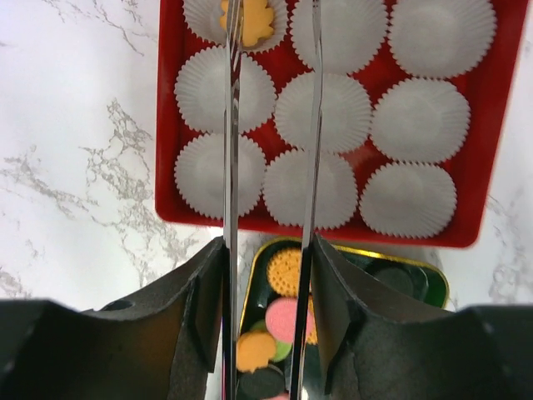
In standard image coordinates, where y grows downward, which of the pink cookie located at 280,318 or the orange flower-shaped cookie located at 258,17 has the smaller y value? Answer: the orange flower-shaped cookie
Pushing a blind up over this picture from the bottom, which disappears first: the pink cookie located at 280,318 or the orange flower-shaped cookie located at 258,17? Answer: the pink cookie
